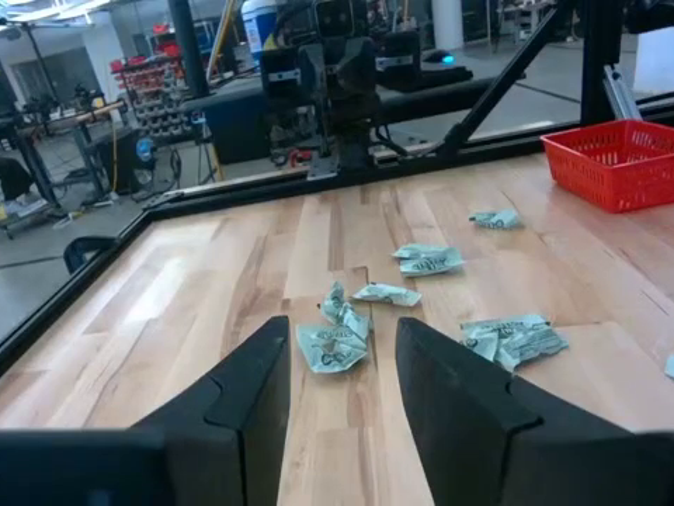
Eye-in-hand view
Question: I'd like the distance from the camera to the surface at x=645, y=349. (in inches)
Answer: 14.1 inches

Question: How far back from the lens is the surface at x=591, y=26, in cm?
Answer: 69.3 centimeters

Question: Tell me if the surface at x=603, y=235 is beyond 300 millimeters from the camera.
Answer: yes

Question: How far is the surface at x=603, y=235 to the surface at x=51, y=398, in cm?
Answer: 58.4 centimeters

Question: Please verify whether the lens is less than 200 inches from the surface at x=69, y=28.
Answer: yes

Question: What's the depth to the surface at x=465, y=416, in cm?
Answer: 7.1 centimeters

